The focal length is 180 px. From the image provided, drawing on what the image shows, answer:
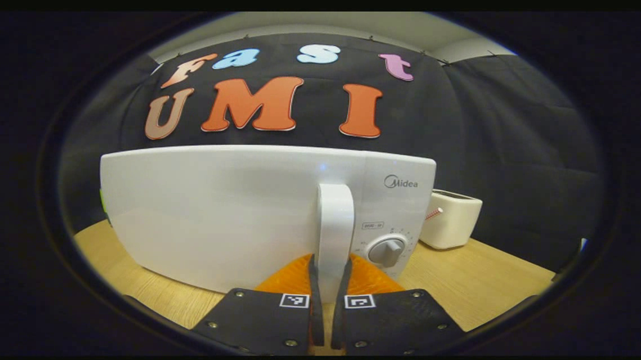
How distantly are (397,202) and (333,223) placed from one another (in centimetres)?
5.9

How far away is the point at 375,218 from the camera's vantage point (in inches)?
5.45

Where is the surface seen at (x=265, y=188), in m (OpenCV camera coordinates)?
(-0.041, 0.007, 0.128)

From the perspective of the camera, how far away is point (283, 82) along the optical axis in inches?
24.53

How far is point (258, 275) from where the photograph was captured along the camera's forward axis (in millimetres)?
139

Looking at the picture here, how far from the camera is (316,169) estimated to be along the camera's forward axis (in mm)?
129

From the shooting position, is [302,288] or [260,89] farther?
[260,89]

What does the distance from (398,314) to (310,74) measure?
838 mm

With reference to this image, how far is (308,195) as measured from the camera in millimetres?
132

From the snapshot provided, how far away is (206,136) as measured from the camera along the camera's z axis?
1.979 feet

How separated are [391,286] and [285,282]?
0.209 ft

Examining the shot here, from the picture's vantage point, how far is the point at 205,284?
0.469 ft

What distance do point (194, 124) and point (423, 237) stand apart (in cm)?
91.0

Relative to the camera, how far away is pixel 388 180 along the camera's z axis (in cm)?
13.3

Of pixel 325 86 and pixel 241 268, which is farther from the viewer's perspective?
pixel 325 86

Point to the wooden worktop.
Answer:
[482, 286]

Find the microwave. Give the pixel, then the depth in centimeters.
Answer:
(217, 217), 12.9 centimeters

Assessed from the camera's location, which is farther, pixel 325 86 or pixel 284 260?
pixel 325 86

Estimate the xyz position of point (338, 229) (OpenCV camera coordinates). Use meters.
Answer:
(0.012, 0.038, 0.115)
